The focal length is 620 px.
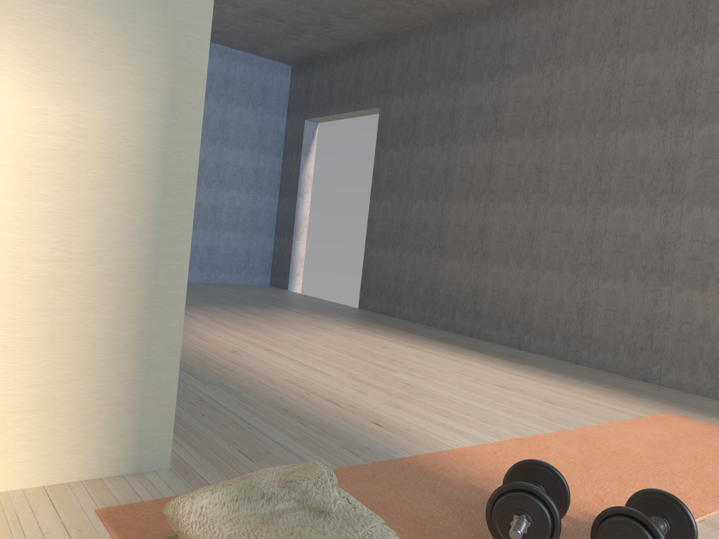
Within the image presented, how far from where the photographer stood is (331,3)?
5550mm

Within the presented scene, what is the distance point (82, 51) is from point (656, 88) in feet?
11.9

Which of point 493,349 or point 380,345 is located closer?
point 380,345

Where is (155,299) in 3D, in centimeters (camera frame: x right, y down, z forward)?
(-56, 8, 171)

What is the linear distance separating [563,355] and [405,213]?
2.11 m

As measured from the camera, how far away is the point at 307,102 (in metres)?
7.42

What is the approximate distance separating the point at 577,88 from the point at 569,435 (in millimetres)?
2854

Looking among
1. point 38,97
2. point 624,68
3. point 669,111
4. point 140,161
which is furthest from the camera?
point 624,68

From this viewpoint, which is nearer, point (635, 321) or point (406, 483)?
point (406, 483)

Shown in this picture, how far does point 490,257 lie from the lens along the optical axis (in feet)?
16.5

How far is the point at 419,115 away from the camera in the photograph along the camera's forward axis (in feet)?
19.1

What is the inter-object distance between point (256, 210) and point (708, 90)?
5.19m

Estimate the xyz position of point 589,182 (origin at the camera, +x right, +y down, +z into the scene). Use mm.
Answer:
(1609, -607, 4357)

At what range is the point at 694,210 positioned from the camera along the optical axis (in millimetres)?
3777

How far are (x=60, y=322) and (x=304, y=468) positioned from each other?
743mm

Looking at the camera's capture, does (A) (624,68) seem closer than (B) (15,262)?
No

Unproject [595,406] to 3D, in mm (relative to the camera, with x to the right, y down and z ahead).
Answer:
(1193, 690, 3145)

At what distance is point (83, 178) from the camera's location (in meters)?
1.57

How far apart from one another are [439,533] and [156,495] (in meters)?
0.73

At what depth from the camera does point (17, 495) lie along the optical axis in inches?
59.9

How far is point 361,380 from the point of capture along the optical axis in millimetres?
3147

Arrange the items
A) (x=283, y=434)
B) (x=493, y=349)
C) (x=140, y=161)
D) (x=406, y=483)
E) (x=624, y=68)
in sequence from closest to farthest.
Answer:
(x=140, y=161), (x=406, y=483), (x=283, y=434), (x=624, y=68), (x=493, y=349)

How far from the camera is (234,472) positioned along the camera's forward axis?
5.92 ft
